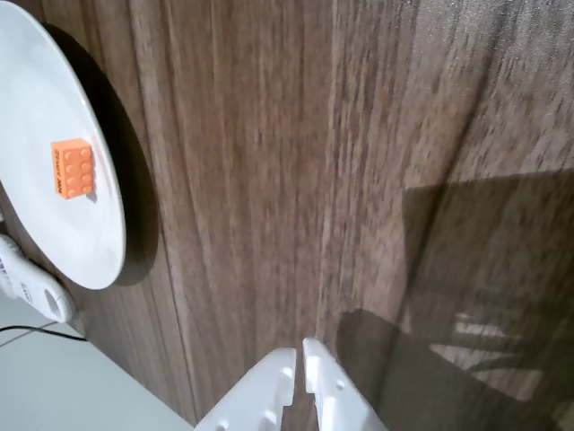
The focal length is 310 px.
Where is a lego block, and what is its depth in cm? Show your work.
Position in the image: (72, 169)
Endpoints: (71, 139), (77, 196)
Apparent size = sqrt((77 - 71)^2 + (196 - 139)^2) = 57 px
Real size ≈ 3.5 cm
Distance = focal length * real size / apparent size = 310 * 3.5 / 57 = 19.0 cm
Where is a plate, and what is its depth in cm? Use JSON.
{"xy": [46, 99], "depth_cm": 21.6}
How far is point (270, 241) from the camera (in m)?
0.151
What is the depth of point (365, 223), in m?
0.119
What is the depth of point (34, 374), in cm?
40.9
